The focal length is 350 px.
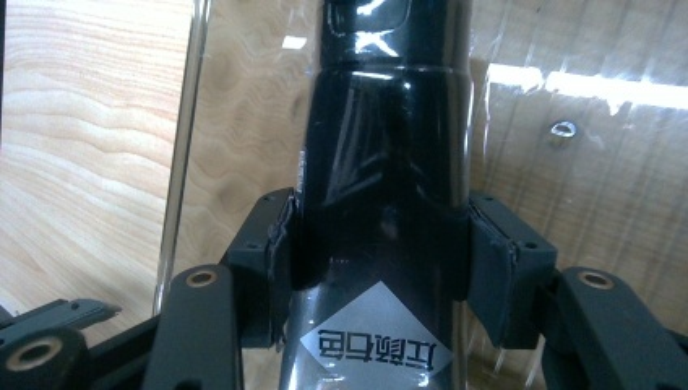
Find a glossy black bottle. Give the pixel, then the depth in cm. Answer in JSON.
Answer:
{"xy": [382, 163], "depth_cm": 7.7}

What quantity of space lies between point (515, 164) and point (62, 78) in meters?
0.263

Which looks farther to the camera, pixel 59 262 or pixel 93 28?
pixel 59 262

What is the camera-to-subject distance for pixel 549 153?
0.368 feet

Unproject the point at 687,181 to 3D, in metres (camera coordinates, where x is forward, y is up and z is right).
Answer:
(0.099, 0.004, 0.097)

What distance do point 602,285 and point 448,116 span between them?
44 millimetres

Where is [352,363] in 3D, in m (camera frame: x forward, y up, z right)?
(0.079, -0.038, 0.002)

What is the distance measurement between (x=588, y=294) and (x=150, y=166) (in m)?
0.201

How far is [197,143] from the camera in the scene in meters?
0.080

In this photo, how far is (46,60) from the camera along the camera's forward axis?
0.225m

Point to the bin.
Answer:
(184,163)

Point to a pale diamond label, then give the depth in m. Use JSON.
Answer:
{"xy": [374, 342], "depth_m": 0.079}

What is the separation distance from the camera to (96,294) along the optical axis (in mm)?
227

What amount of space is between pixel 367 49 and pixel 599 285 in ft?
0.214

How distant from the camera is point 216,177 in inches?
3.50

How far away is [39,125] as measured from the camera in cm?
23.6

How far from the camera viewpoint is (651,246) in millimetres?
103

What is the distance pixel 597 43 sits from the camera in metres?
0.104

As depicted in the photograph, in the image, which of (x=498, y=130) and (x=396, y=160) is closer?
(x=396, y=160)

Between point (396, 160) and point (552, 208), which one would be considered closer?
point (396, 160)
